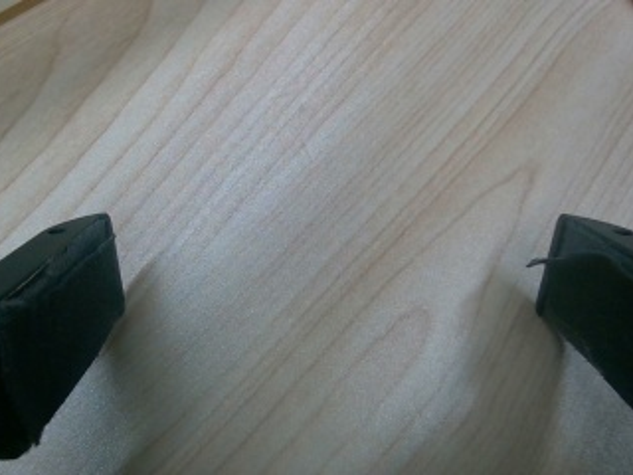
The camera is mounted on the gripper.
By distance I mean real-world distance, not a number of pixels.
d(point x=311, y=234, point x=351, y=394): 37 millimeters
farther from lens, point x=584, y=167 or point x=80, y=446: point x=584, y=167
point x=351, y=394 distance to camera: 89 millimeters
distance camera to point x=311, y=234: 102 millimeters
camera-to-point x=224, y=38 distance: 125 millimeters
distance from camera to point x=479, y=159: 112 millimeters
